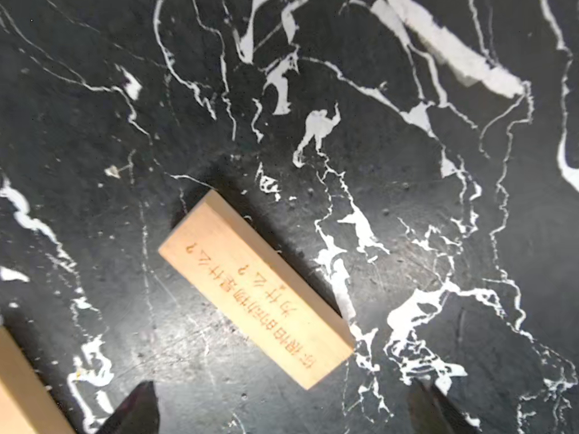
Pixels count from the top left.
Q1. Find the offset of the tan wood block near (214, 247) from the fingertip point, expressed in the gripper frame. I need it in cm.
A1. 2.6 cm to the left, 1.1 cm up, 4.5 cm forward.

